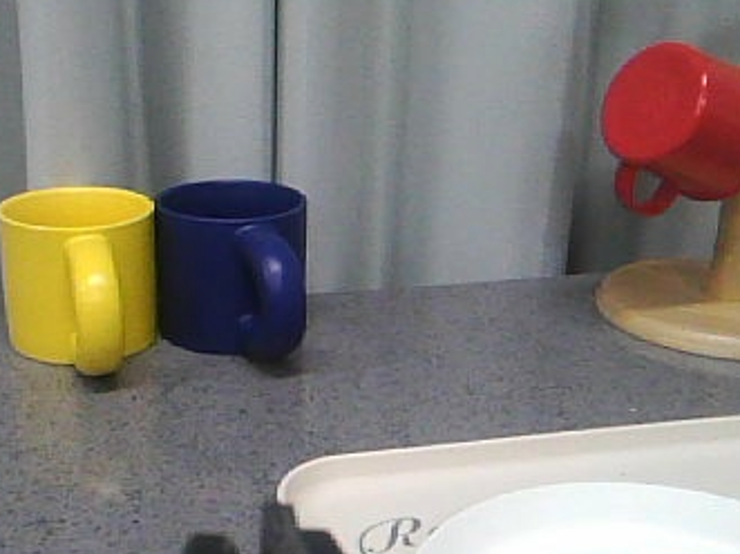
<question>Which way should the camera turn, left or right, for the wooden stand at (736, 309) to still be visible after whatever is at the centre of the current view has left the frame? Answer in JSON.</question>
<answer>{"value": "right"}</answer>
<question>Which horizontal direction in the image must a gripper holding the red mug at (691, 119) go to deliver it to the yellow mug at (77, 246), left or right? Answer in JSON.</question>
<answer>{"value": "left"}</answer>
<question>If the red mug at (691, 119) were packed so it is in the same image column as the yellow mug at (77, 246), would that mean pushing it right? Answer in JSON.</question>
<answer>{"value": "no"}</answer>
